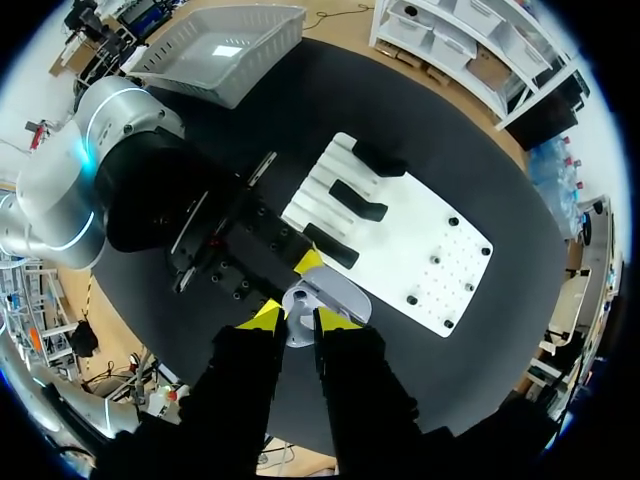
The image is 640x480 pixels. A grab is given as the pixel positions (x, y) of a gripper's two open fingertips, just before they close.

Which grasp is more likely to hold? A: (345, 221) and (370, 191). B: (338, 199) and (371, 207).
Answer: A

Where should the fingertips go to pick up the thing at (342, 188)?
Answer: [[345, 218], [363, 189]]

